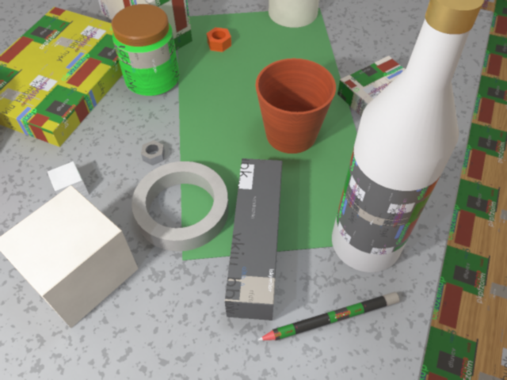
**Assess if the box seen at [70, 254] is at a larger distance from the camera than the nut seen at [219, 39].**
no

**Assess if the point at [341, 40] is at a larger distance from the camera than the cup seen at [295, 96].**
yes

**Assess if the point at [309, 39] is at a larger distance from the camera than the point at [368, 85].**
yes

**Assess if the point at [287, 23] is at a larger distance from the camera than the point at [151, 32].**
yes

